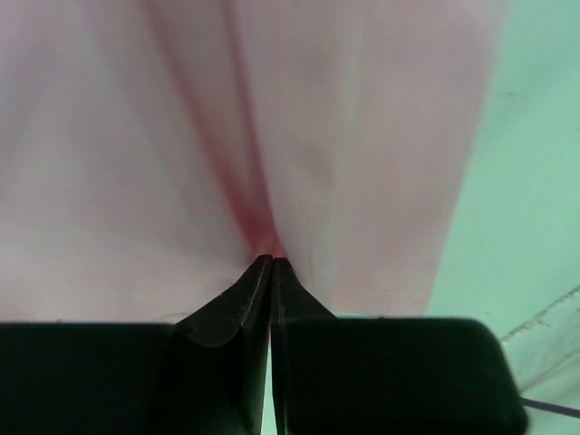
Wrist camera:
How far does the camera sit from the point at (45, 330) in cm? 3.4 centimeters.
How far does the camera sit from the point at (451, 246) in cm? 18.9 centimeters.
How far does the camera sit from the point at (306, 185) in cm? 14.3 centimeters.
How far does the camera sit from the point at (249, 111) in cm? 12.3 centimeters.
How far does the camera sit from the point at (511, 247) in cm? 20.0 centimeters.
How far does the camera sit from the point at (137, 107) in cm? 11.6 centimeters.
